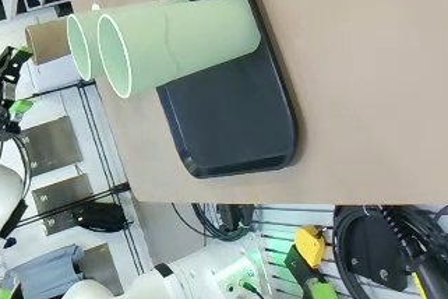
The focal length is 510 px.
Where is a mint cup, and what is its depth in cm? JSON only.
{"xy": [154, 45], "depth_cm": 47.2}
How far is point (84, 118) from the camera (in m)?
4.29
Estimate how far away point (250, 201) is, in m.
0.68
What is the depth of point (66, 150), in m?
4.20
